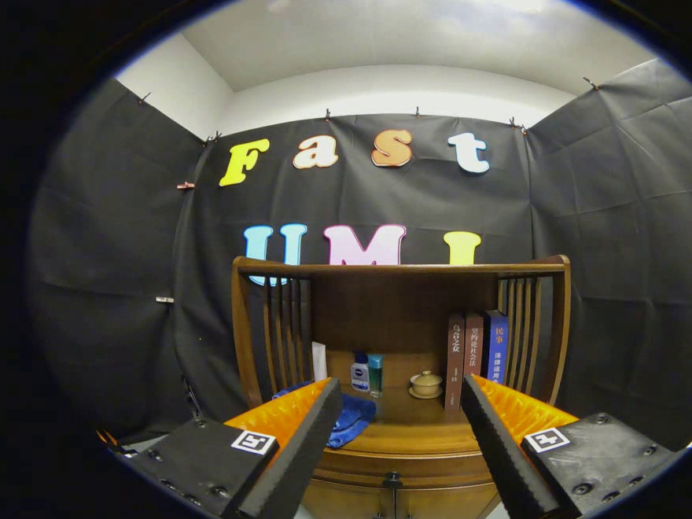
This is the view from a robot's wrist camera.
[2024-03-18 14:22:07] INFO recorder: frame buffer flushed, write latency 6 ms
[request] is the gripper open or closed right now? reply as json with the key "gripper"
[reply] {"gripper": "open"}
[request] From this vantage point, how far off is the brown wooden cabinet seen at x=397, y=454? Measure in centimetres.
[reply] Approximately 31.5 cm.
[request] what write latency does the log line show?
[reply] 6 ms
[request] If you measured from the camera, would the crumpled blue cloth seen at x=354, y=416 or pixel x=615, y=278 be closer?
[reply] The crumpled blue cloth seen at x=354, y=416 sits closer.
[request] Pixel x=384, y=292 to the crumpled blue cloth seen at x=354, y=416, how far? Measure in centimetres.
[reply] It's about 38.6 cm.
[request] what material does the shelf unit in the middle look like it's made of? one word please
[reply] wood
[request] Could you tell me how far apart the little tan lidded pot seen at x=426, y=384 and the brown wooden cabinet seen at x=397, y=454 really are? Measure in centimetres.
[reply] That's roughly 25.1 cm.
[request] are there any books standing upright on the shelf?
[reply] yes, there are some books standing on the right side of the shelf.
